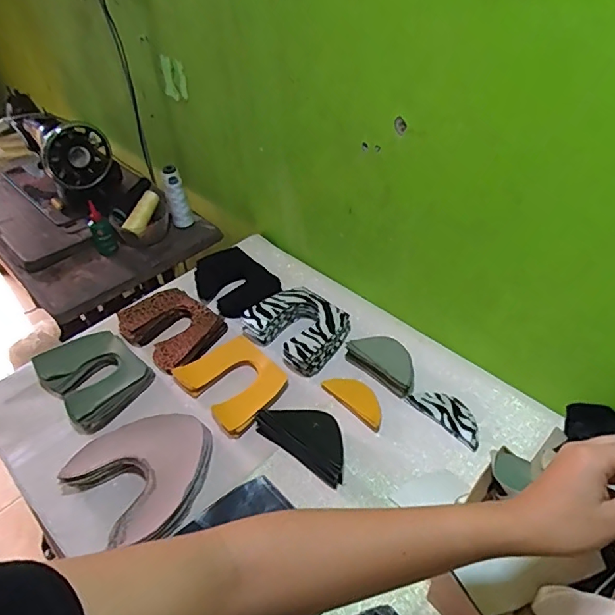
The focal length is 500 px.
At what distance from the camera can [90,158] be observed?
1092mm

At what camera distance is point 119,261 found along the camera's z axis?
41.63 inches

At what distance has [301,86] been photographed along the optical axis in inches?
32.22

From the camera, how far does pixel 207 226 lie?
1.156m

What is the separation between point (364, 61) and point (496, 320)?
41.2cm

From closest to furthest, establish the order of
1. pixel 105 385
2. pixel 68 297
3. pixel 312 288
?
pixel 105 385 < pixel 312 288 < pixel 68 297

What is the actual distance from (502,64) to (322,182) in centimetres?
37.4

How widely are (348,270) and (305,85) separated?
0.325m

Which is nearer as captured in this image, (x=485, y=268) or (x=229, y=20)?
(x=485, y=268)

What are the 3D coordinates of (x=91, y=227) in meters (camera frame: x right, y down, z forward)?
(-0.463, -0.172, 1.068)

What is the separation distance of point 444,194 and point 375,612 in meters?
0.510

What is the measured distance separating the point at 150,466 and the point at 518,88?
62.2cm

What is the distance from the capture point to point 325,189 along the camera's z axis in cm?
85.9

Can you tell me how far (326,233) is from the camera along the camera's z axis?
0.923 meters

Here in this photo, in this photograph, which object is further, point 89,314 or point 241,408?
point 89,314

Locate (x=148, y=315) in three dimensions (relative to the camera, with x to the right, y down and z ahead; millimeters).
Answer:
(-283, 15, 884)

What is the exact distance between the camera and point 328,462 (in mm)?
641

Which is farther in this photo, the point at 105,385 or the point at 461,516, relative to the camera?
the point at 105,385

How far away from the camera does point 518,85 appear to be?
519 millimetres

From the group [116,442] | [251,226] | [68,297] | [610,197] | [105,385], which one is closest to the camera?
[610,197]

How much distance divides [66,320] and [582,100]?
93.6 cm

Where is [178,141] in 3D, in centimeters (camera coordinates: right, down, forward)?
(-31.3, -40.5, 120.9)

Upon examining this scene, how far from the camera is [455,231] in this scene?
2.266ft
